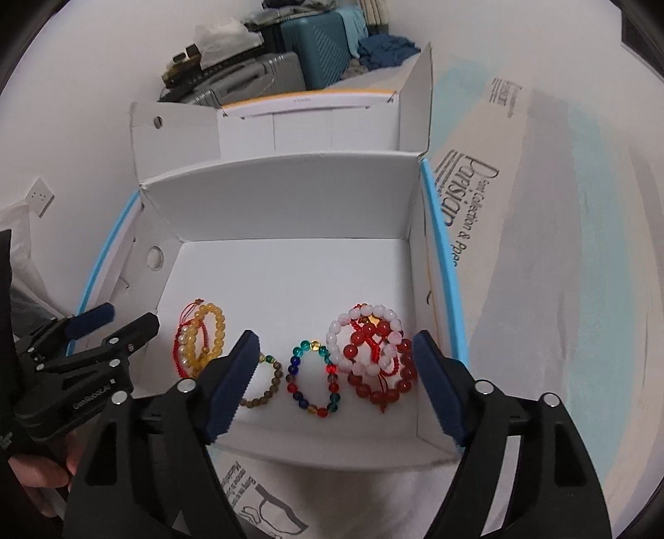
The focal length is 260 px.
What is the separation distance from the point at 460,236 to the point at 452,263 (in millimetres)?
174

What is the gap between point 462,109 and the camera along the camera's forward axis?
50.2 centimetres

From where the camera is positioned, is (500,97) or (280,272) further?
(500,97)

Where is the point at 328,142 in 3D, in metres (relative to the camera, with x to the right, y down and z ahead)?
(-0.017, -0.227, 0.413)

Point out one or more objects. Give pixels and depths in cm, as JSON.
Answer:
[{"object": "white box", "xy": [282, 199], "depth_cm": 26.3}]

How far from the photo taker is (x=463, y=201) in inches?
13.07

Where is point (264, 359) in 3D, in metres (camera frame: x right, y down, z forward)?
(-0.075, 0.090, 0.239)

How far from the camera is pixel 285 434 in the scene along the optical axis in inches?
7.32

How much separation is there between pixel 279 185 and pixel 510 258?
0.289 meters

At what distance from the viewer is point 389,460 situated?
0.108 m

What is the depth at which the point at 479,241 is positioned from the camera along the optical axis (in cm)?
29.0

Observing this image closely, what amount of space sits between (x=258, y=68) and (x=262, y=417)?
79.6 centimetres

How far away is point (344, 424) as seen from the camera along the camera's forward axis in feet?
0.662

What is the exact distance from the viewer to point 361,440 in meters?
0.182

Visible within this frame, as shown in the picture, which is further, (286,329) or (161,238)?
(161,238)

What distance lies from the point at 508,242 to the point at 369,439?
288mm

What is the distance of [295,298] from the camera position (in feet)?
0.900

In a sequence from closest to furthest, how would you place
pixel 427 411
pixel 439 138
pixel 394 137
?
pixel 427 411 → pixel 394 137 → pixel 439 138
